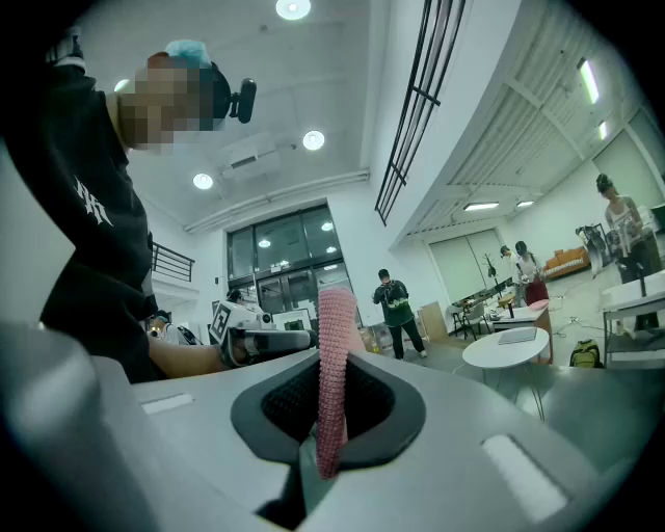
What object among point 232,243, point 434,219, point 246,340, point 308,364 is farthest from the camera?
point 232,243

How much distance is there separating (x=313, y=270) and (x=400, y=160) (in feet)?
10.751

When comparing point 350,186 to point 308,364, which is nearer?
point 308,364

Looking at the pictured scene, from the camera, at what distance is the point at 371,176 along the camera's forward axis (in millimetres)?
4214

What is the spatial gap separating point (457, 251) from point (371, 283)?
3.094 meters

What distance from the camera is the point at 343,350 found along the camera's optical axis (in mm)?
91

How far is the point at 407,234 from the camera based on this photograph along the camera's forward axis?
4132mm

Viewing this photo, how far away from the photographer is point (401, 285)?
2540 mm

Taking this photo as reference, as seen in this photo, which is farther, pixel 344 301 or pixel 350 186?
pixel 350 186

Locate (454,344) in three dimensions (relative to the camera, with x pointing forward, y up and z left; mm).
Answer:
(2433, -1471, -2408)

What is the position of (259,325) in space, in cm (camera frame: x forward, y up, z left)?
(24.4, -9.6, 12.3)

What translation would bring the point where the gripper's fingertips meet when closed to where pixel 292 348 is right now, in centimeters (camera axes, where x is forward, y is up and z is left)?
(8.0, -4.9, 4.4)

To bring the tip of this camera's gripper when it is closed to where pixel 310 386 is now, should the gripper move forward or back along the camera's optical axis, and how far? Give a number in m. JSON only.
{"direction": "back", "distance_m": 0.023}

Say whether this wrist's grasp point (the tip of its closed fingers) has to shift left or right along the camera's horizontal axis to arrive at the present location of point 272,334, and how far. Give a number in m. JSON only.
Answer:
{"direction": "left", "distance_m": 0.073}

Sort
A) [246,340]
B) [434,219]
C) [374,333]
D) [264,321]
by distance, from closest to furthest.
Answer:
[246,340] < [264,321] < [374,333] < [434,219]

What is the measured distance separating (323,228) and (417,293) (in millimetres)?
3174

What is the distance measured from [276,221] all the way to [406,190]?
3780 millimetres

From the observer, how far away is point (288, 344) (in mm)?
189

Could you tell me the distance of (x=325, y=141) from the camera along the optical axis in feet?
11.325

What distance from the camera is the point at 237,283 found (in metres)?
4.088

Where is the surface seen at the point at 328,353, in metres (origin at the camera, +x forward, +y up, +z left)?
(0.090, -0.052, 0.002)

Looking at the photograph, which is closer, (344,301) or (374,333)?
(344,301)

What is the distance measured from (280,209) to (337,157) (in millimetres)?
2283

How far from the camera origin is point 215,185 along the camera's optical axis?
3428mm

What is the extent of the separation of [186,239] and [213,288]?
1.905 metres

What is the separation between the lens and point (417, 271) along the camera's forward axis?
3882 millimetres

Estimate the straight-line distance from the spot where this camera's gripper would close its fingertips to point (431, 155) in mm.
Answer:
2539
